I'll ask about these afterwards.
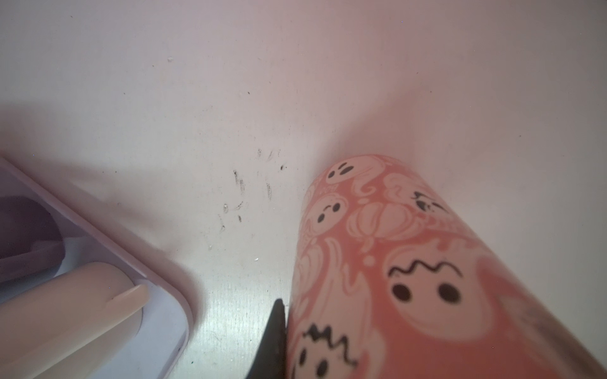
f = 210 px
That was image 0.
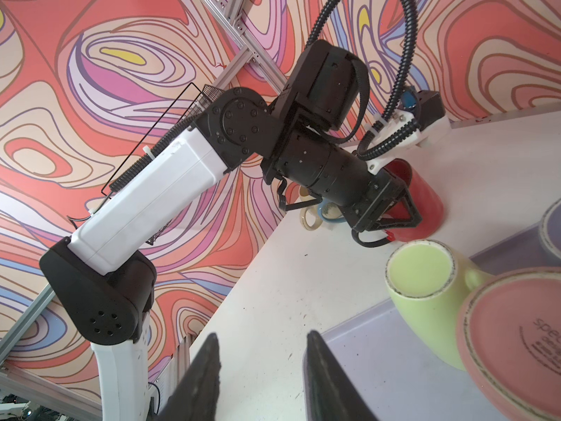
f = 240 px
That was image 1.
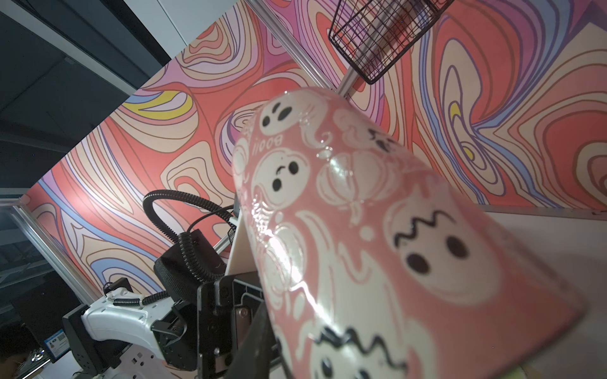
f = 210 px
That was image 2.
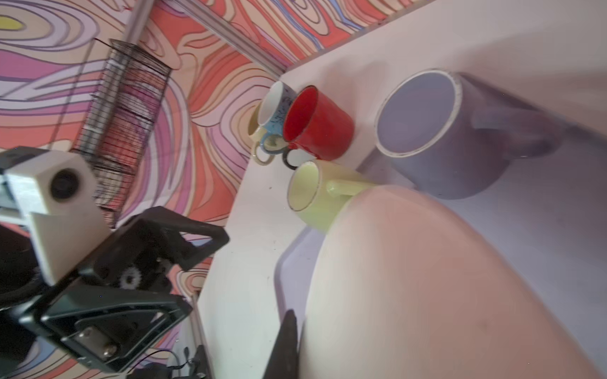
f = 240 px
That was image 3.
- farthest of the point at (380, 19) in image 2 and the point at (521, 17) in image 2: the point at (380, 19) in image 2
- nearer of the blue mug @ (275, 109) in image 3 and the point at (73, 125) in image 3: the blue mug @ (275, 109) in image 3
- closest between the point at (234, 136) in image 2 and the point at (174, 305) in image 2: the point at (174, 305) in image 2
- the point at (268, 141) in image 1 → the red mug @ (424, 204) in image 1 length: 230 mm
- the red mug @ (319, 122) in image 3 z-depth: 334 mm
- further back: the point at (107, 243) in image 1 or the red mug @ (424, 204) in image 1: the red mug @ (424, 204) in image 1
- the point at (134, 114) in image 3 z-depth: 590 mm
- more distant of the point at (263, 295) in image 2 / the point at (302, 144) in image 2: the point at (263, 295) in image 2
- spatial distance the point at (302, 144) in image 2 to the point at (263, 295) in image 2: 110 mm
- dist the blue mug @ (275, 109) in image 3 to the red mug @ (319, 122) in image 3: 122 mm
